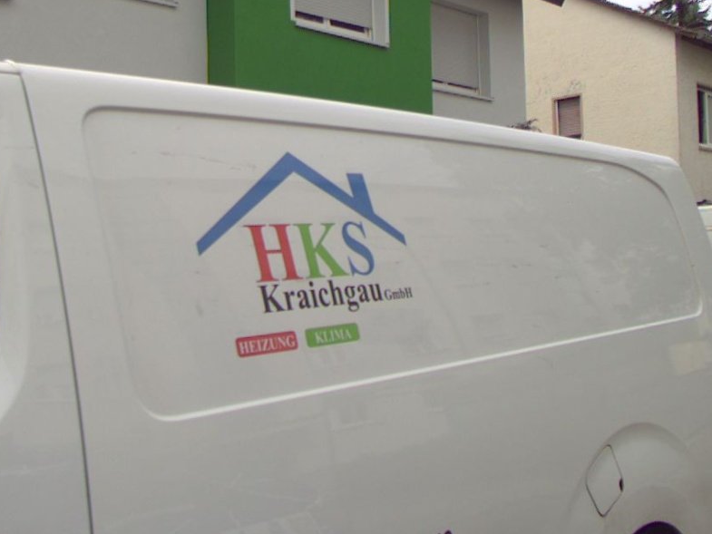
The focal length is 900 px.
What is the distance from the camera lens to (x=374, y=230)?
2082mm

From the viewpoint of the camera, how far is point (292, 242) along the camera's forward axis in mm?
1715

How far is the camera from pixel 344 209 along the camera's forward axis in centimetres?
173

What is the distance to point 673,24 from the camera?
803 inches

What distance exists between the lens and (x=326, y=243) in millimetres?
1765

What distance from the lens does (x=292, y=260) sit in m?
2.06

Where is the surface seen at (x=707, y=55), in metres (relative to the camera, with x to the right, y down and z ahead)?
(7.68, -4.56, 21.11)

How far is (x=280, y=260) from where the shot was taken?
2.04 meters

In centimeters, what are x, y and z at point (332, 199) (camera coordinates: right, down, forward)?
(-5, -12, 171)

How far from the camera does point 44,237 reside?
64.4 inches

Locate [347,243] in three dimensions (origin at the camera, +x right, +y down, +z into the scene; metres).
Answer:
(-0.02, -0.05, 1.79)

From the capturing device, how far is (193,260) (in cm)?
192

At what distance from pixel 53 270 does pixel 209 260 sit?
0.38 metres
